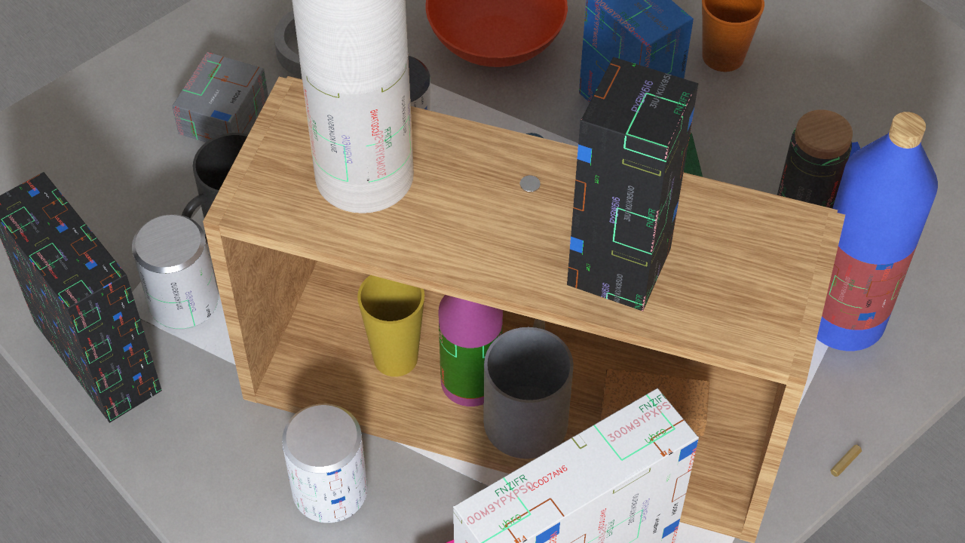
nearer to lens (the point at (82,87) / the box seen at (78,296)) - the box seen at (78,296)
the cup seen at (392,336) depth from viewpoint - 5 feet
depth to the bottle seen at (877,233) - 5 feet
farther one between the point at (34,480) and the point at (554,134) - the point at (34,480)
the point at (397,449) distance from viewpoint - 5 feet
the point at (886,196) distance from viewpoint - 5 feet
